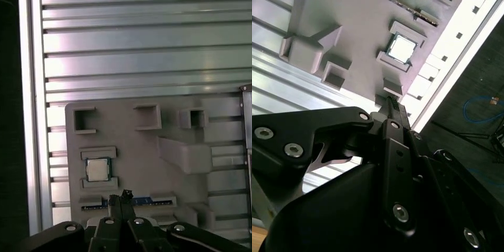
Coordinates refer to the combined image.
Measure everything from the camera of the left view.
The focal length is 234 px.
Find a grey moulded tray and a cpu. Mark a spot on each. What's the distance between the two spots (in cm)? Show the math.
Grey moulded tray: at (129, 157), depth ≈ 36.9 cm
Cpu: at (97, 169), depth ≈ 35.3 cm
Gap in the image plane ≈ 5.3 cm
Depth gap = 36.9 − 35.3 = 1.6 cm
Distance = √(gap in the image plane² + depth gap²) = √(5.3² + 1.6²) = 5.5 cm
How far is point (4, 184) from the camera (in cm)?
121.3
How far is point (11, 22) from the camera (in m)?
1.244
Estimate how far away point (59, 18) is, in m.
0.384
